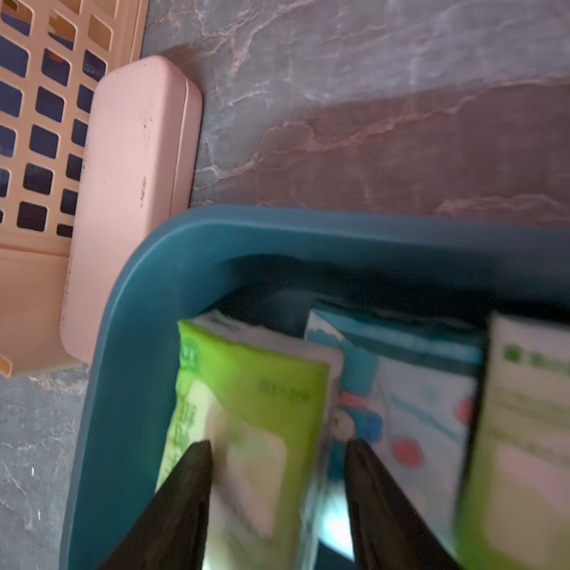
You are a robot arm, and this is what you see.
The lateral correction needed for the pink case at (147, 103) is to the left.
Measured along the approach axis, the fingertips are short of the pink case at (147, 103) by 12.8 centimetres.
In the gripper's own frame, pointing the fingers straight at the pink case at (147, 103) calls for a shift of 6.9 centimetres to the left and 9.0 centimetres up.
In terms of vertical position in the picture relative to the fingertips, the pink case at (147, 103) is further up.
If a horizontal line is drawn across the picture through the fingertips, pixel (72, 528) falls below it.
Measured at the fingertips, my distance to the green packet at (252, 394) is 2.4 centimetres.
